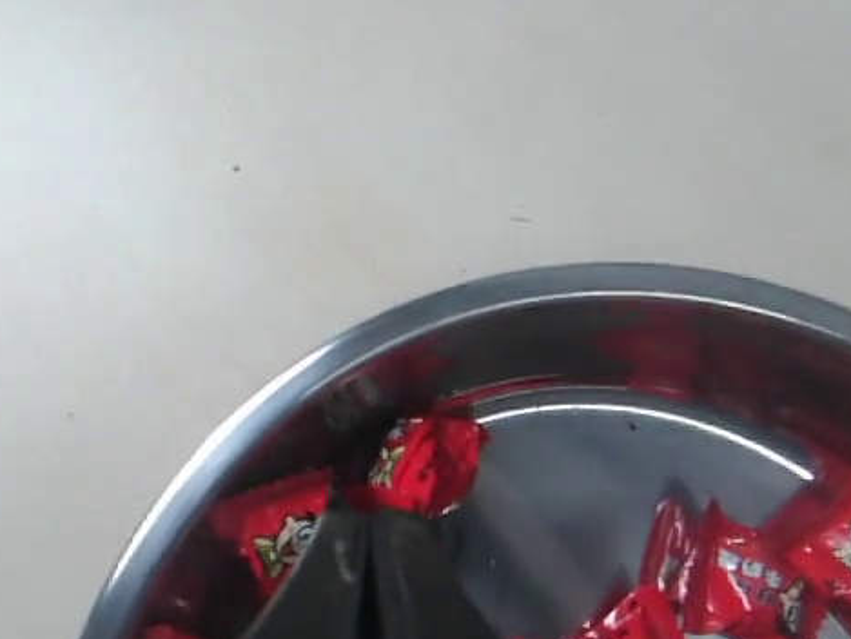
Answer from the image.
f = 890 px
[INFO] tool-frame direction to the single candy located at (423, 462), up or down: down
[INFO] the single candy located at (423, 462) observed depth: 7.8 inches
